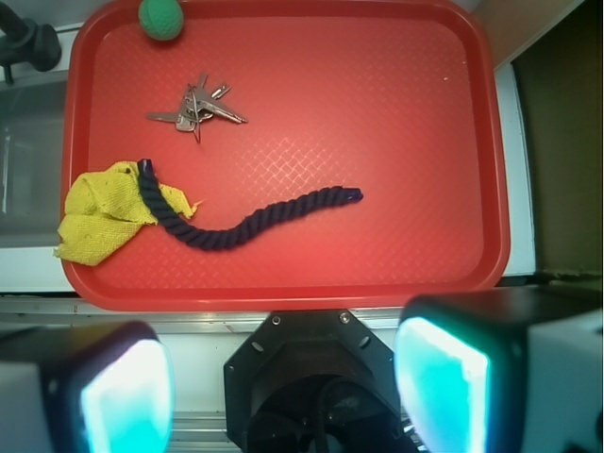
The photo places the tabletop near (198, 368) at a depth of 28 cm.
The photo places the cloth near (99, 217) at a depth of 26 cm.
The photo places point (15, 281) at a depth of 28 cm.
